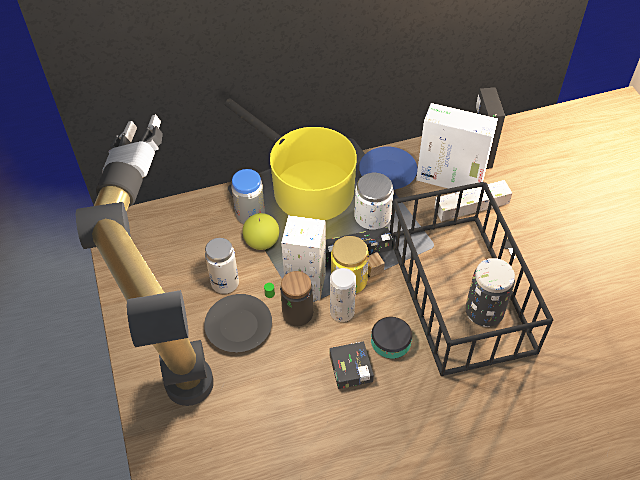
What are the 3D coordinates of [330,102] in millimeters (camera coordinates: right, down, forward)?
(30, -393, 2279)

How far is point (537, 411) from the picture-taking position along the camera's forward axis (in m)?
1.582

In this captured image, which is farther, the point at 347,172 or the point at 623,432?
the point at 347,172

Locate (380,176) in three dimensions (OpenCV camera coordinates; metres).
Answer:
(0.137, -0.144, 1.805)

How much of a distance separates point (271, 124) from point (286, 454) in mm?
1051

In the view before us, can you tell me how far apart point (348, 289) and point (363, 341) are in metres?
0.121

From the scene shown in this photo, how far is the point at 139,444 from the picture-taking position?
1.549 metres

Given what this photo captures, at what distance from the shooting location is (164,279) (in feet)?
5.841

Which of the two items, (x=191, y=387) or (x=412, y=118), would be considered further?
(x=412, y=118)

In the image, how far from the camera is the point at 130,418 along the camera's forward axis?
158.1cm

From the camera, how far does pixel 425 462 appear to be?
1.522 m

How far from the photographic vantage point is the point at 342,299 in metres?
1.634

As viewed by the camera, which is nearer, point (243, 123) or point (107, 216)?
point (107, 216)

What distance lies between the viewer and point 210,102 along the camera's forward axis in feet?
7.025

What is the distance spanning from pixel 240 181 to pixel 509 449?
31.47 inches

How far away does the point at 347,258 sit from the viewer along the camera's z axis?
65.48 inches

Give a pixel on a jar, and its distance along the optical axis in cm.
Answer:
(373, 201), 177.4 cm

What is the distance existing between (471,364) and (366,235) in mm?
371
